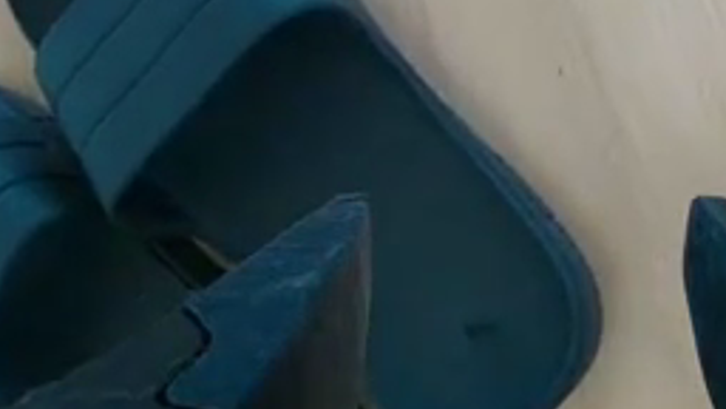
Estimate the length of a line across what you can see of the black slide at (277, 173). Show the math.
Real size ~ 8.2 cm
Edges: (203, 239), (405, 60)
Size in pixels = sqrt((405 - 203)**2 + (239 - 60)**2) = 270 px
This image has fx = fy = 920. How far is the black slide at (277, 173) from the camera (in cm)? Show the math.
Distance from the camera = focal length * real size / size in pixels = 920 * 8.2 / 270 = 27.9 cm
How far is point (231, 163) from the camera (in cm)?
27.2
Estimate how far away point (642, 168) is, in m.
0.27
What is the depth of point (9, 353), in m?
0.28
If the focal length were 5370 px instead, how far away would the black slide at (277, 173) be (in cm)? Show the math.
Distance from the camera = focal length * real size / size in pixels = 5370 * 8.2 / 270 = 163.1 cm
